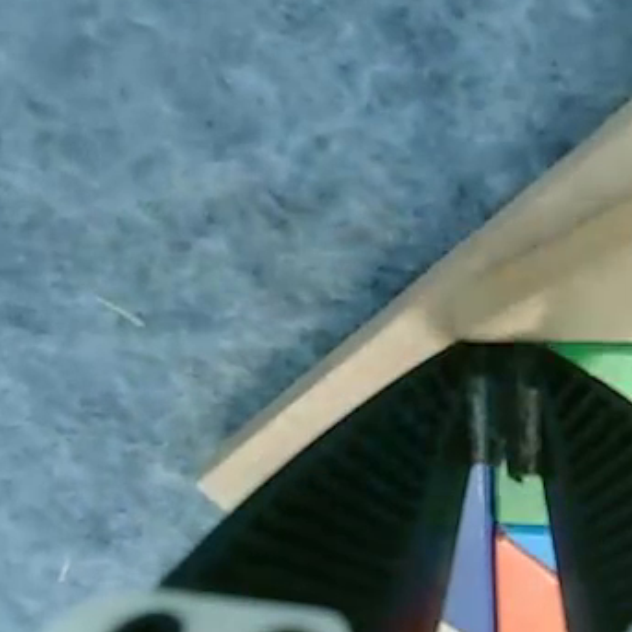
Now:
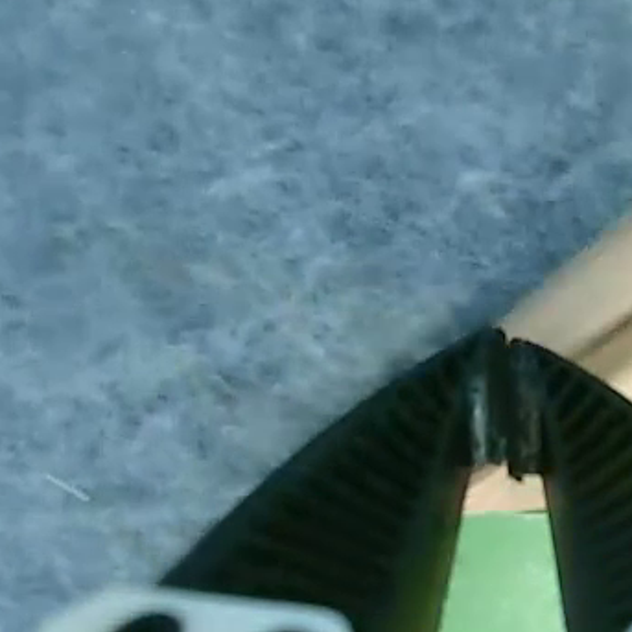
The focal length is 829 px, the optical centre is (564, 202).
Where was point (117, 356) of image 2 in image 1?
[160, 172]
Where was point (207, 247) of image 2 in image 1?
[249, 50]
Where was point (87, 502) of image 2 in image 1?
[142, 327]
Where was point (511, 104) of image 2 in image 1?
out of view
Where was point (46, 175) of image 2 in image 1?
out of view
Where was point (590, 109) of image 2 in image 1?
out of view
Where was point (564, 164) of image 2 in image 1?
out of view
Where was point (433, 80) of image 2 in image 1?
out of view
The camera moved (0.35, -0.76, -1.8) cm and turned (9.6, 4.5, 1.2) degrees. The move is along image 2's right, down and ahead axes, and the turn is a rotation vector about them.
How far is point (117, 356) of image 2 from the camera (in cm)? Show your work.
Match in image 1: (160, 172)
Lens distortion: small
Corrected for the turn = (160, 172) rotated by (-9.6, -4.5, -1.2) degrees = (73, 323)
Shift in x = 73 - 117 = -44 px
Pixels from centre = 73 - 564 = -491 px
Depth = (focal length * move right - pixels from centre * move ahead) / shift = (829 * 0.35 - (-491) * (-1.8)) / (-44) = (290.15 - 883.8) / (-44) = -593.65 / (-44) = 13.5 cm
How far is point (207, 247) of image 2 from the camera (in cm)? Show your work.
Match in image 1: (249, 50)
Lens distortion: small
Corrected for the turn = (249, 50) rotated by (-9.6, -4.5, -1.2) degrees = (176, 195)
Shift in y = 195 - 247 = -52 px
Pixels from centre = 195 - 202 = -7 px
Depth = (focal length * move down - pixels from centre * move ahead) / shift = (829 * (-0.76) - (-7) * (-1.8)) / (-52) = (-630.04 - 12.6) / (-52) = -642.64 / (-52) = 12.4 cm
